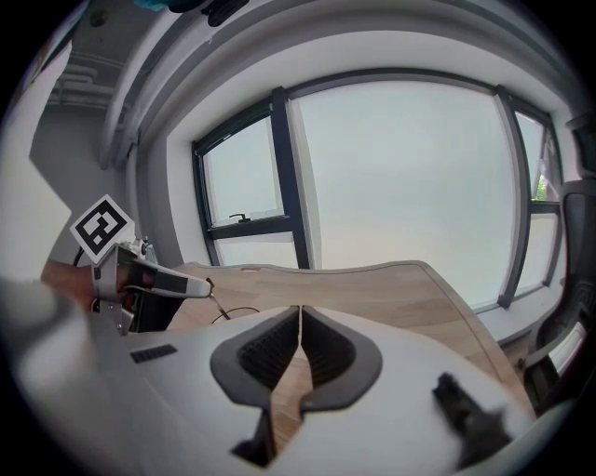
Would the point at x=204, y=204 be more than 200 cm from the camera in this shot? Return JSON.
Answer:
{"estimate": false}
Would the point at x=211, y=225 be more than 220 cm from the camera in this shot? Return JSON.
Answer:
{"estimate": false}
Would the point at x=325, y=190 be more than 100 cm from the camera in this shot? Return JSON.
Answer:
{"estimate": false}
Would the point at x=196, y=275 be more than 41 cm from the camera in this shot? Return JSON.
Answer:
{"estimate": true}
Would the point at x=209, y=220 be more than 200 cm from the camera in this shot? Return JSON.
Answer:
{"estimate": false}
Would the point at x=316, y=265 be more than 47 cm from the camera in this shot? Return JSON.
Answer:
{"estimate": true}
